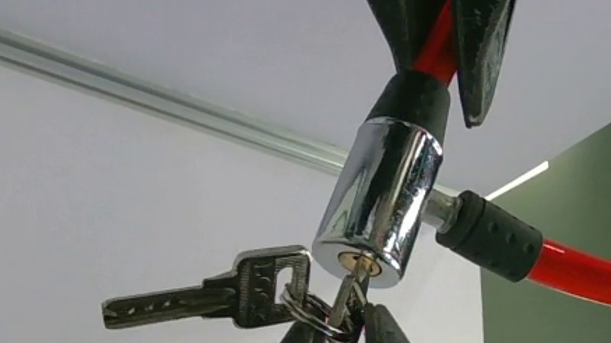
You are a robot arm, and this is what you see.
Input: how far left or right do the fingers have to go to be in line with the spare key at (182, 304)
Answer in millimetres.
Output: Roughly 35 mm to the left.
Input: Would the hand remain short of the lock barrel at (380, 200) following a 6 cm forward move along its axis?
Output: nope
